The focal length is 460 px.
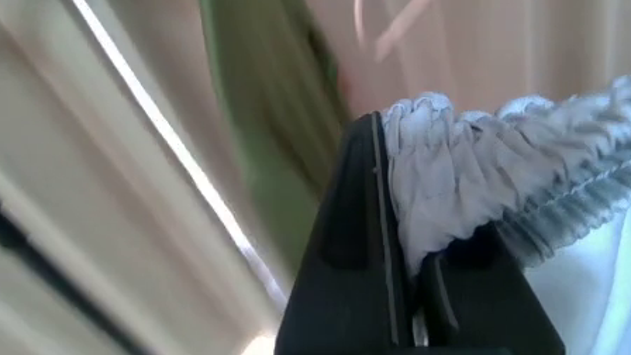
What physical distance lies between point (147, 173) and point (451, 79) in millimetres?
512

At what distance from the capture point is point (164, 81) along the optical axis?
0.665m

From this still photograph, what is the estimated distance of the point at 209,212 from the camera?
823 mm

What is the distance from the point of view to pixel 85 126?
691 mm

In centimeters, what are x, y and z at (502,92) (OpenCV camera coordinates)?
(31.5, -14.4, 74.8)

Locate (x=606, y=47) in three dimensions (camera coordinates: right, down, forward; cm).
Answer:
(48.0, -21.5, 71.0)

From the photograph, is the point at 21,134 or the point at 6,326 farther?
the point at 6,326

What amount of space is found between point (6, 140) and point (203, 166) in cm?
27.1

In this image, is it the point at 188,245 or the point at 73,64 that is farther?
the point at 188,245

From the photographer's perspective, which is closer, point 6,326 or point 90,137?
point 90,137

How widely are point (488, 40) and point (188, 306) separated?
0.747 metres

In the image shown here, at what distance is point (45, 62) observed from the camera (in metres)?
0.629

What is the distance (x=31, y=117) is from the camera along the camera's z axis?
66.1cm

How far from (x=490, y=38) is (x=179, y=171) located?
0.537 m

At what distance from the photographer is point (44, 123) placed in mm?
669

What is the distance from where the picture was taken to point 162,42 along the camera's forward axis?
0.629 metres

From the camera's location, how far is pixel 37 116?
66.1cm

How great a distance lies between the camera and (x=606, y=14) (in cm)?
67.5

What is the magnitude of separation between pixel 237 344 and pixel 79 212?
1.527 ft

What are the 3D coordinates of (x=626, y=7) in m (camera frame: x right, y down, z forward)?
(0.490, -0.268, 0.671)

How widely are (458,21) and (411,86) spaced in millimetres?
123
